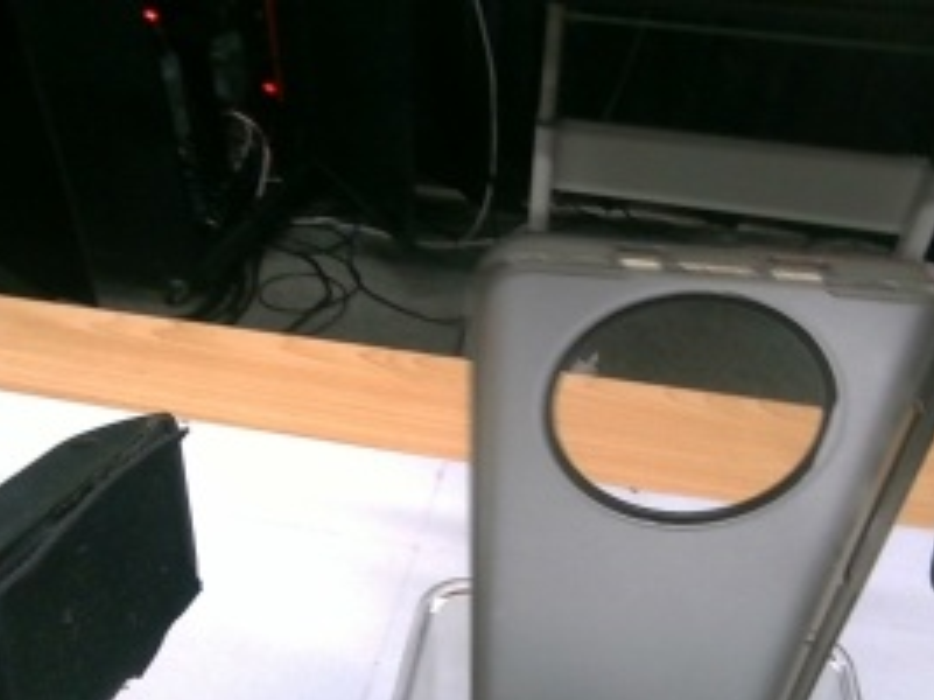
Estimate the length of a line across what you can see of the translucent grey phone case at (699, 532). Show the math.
Physical size ≈ 8.0 cm
Endpoints: (475, 518), (880, 545)
Size in the image = √((880 − 475)² + (545 − 518)²) = 406 px
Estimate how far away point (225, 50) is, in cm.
169.2
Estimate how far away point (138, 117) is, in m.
1.362
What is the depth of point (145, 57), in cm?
132.1
